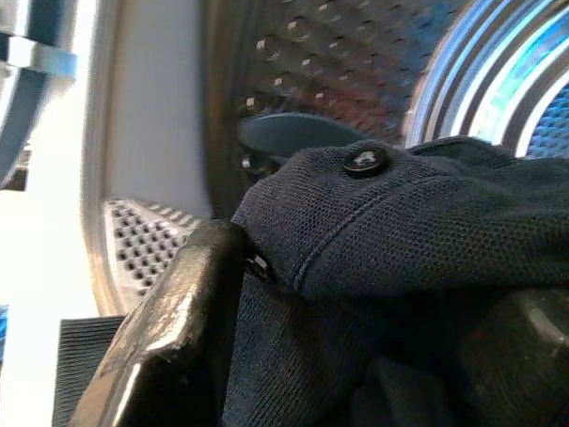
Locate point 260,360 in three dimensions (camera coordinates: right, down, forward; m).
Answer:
(-0.006, 0.038, 0.099)

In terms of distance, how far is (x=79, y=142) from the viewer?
20.7 cm

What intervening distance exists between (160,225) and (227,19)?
0.511 ft

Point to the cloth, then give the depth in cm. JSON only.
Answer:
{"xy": [406, 235], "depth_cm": 6.7}

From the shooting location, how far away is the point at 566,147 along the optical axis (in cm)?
51.1

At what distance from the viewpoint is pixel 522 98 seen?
1.672 feet

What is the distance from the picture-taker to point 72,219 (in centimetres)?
20.6

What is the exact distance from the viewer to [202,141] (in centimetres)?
26.8

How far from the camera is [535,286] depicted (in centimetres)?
6.5

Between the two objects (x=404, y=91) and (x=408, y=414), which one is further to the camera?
(x=404, y=91)

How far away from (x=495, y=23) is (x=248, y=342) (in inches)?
21.05

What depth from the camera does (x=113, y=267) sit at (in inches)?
8.05

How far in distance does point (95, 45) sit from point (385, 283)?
0.698ft

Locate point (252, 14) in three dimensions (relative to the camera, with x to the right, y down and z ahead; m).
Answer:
(-0.024, -0.151, 0.286)

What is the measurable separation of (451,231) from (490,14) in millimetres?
525

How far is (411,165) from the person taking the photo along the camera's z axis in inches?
3.10

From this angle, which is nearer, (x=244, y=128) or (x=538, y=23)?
(x=244, y=128)
